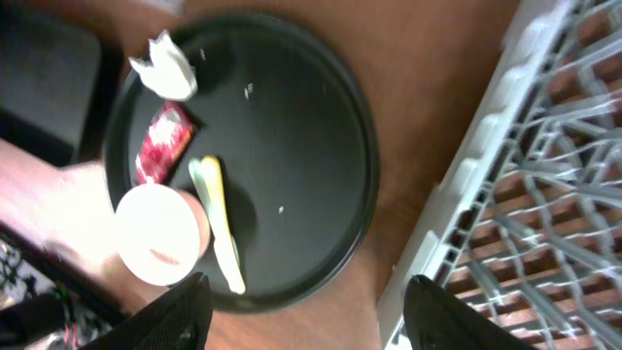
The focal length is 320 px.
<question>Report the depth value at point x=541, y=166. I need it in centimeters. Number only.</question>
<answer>25.9</answer>
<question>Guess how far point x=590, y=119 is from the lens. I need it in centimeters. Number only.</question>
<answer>28.7</answer>
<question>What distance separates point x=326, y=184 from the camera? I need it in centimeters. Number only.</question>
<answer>36.6</answer>
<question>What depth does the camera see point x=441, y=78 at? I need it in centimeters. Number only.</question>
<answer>33.0</answer>
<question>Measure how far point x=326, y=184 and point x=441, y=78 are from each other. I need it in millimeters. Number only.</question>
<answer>168</answer>
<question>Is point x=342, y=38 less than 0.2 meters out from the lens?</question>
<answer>No.</answer>
